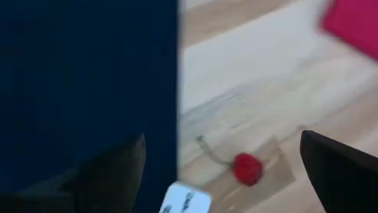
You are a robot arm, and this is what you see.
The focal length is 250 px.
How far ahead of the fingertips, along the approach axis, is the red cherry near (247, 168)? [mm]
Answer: 52 millimetres
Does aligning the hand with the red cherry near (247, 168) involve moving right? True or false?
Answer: true
